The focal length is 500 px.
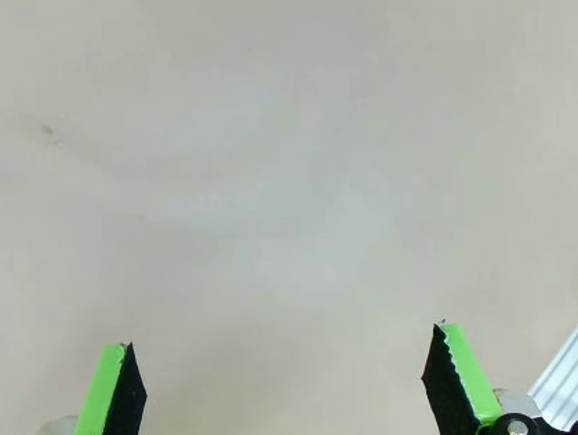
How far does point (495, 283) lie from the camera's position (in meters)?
0.409

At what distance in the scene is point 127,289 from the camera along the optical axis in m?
0.336

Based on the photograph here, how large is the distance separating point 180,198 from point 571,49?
1.408 feet

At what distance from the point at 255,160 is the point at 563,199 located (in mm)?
300

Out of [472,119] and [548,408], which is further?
[548,408]

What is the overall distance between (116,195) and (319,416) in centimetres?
22.4

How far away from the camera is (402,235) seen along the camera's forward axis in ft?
1.276

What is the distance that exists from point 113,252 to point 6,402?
141 mm

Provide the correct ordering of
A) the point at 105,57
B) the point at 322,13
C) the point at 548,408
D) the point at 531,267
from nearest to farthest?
the point at 105,57 → the point at 322,13 → the point at 531,267 → the point at 548,408

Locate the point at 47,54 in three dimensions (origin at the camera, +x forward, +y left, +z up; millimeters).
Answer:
(333, 180, 124)

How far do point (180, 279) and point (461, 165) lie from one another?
0.248 m

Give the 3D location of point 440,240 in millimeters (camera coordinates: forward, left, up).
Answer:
(397, -124, -19)

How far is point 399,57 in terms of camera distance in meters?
0.401

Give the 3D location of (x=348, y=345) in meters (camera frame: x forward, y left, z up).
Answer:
(0.372, -0.046, -0.098)

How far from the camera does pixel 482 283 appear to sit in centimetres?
40.5

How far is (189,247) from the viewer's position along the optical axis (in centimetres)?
34.9

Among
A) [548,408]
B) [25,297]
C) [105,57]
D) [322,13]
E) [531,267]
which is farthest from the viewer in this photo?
[548,408]

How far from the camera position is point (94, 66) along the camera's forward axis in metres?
0.341

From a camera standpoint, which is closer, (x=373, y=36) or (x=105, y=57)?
(x=105, y=57)

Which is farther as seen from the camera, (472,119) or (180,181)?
(472,119)

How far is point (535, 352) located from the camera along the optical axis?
1.369 ft

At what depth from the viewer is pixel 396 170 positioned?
392 mm

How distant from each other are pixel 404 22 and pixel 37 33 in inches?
11.91
